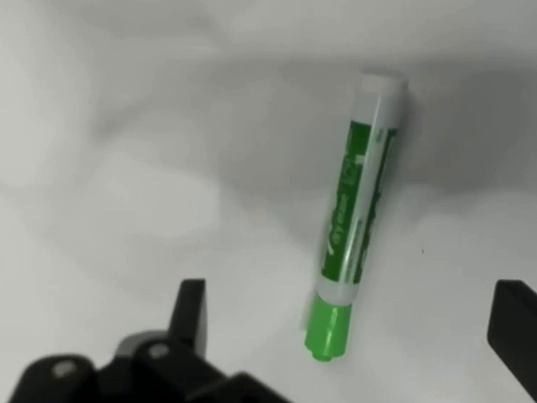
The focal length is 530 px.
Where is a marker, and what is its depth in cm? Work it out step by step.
Pixel: (355, 202)
Endpoints: (323, 361), (386, 76)
Span in pixels = sqrt((386 - 323)^2 + (361 - 76)^2) = 292 px
Physical span ≈ 12.4 cm
Distance from the camera = focal length * physical span / span in pixels = 530 * 12.4 / 292 = 22.5 cm
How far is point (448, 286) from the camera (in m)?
0.230
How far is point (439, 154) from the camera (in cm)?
21.5
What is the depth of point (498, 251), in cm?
22.4
